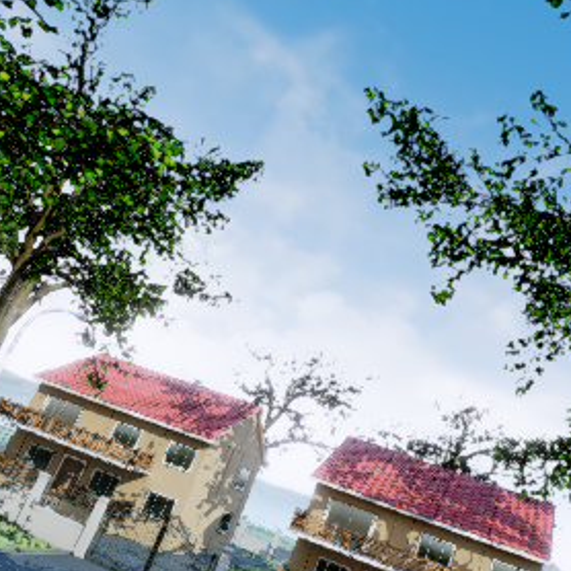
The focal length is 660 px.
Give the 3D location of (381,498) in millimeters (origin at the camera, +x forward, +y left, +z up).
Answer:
(36743, -5565, -11868)

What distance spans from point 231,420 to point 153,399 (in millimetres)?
5493

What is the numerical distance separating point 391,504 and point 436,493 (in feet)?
11.4

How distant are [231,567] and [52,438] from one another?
13936 mm

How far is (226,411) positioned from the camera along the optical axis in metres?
44.7

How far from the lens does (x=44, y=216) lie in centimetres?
3267

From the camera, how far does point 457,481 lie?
1569 inches

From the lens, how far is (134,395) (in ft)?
148

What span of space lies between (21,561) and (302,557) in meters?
16.5

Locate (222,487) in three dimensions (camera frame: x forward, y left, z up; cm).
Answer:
(4487, 380, -1338)

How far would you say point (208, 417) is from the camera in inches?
1714

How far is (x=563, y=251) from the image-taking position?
22.8m

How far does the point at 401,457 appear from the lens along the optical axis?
139 ft

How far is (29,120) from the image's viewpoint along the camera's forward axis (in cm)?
539

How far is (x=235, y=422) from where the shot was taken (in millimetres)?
43436

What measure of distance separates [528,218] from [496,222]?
2.44m

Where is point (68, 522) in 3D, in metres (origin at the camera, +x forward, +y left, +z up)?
(30.97, 9.33, -10.50)
